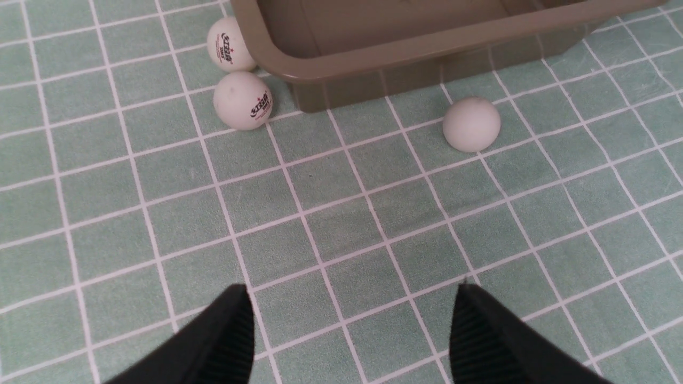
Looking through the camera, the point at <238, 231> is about 31.8cm away.
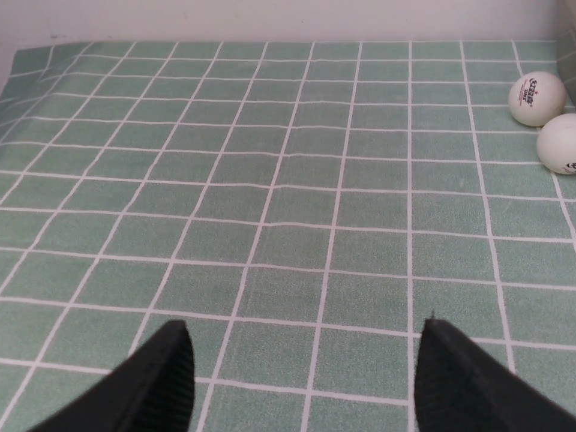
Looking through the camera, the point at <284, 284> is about 31.1cm away.
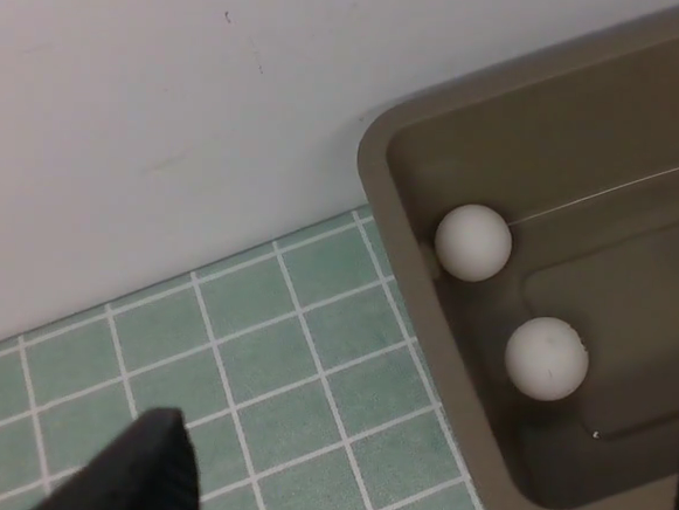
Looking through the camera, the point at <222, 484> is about 51.7cm away.
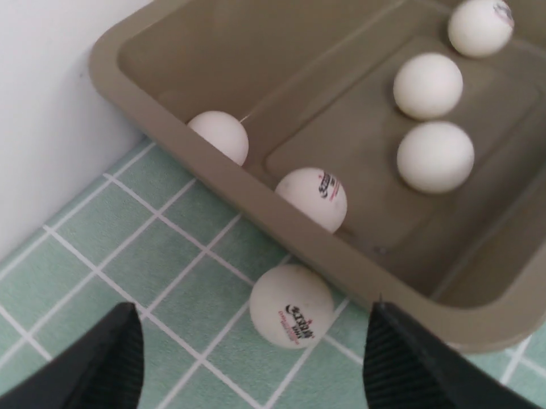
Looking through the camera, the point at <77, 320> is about 26.6cm away.
